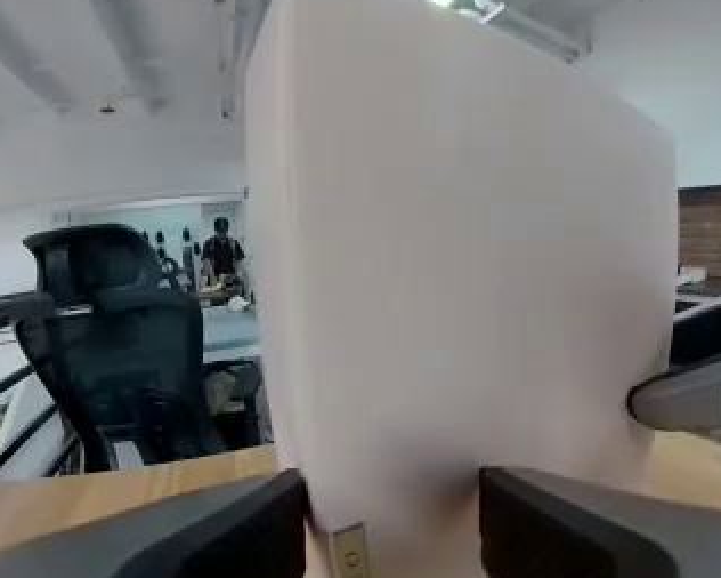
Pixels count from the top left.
Operator: From the camera's point of view, how much farther is pixel [169, 101] than pixel [690, 458]? Answer in centimetres.
Robot: Around 427.0 centimeters
Operator: Is pixel [357, 432] or pixel [217, 336] the nearer one?
Robot: Pixel [357, 432]
Operator: Which is the far one, pixel [635, 71] or pixel [181, 480]?
Robot: Pixel [635, 71]
Operator: What depth would a depth sensor at the camera report for pixel [578, 464]? Answer in centimetres.
Robot: Around 11.2 centimeters
Operator: Quick check: how far is pixel [169, 101] from pixel [217, 336]? Answer in centimetres.
Robot: Around 502.7 centimeters
Operator: How far would I have to move to get from pixel [578, 464] to pixel [181, 480] in a straight line? Answer in centimetres.
Robot: Around 50.3 centimeters
Operator: How distant is pixel [690, 458] from pixel [635, 71]? Answer in centimetres.
Robot: Around 318.7 centimeters
